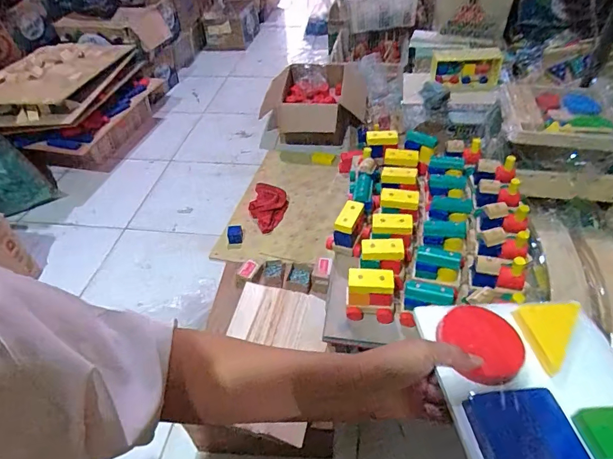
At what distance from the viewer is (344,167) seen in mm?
1564

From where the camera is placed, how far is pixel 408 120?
152.1 centimetres

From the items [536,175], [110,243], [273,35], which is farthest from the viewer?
[273,35]

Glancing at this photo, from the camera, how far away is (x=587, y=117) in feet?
3.71

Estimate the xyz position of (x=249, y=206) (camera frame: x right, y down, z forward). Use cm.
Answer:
(-19.3, -7.9, 141.5)

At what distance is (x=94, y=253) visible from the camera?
1412mm

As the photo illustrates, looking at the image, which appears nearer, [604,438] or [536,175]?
[604,438]

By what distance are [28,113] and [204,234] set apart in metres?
0.73

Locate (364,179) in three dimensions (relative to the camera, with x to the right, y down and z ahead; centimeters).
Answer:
(13.9, -12.0, 100.4)

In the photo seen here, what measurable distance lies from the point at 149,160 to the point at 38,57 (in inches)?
24.25

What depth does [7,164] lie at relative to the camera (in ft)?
4.58

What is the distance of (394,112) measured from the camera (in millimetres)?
1713

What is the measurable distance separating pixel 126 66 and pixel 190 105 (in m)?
0.39

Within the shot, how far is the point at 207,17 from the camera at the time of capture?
251.1 centimetres

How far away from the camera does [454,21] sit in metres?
1.70

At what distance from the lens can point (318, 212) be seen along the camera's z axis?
140.4cm

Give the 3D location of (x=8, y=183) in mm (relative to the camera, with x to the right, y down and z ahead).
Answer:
(-1019, -158, 1412)

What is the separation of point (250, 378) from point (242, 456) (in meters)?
0.61

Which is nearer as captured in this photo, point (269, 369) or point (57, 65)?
point (269, 369)

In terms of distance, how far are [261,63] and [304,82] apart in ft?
3.06

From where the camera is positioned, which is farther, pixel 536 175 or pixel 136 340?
pixel 536 175

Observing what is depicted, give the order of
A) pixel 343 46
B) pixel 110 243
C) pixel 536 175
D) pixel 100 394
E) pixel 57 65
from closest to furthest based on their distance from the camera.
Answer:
pixel 100 394, pixel 536 175, pixel 110 243, pixel 57 65, pixel 343 46

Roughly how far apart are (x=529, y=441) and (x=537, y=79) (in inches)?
54.82
